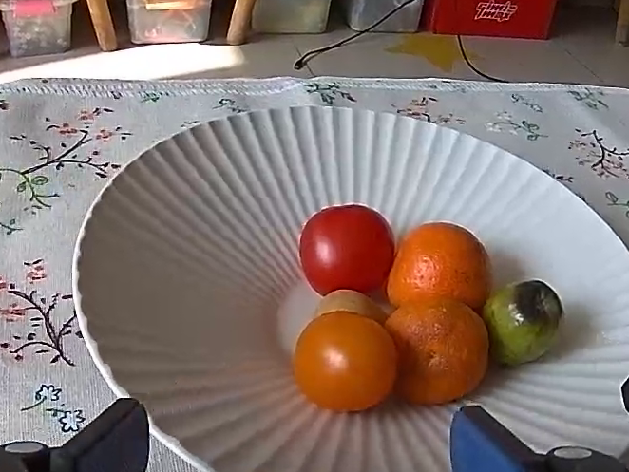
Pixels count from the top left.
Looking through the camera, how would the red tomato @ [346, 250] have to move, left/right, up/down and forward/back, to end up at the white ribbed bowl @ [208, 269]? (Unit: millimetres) left: 51 / down: 7 / back: 0
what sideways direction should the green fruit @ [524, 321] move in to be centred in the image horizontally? left
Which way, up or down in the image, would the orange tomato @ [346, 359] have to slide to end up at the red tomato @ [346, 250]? up
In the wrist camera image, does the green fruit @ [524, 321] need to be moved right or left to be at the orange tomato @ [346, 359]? left
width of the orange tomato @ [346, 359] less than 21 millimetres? no
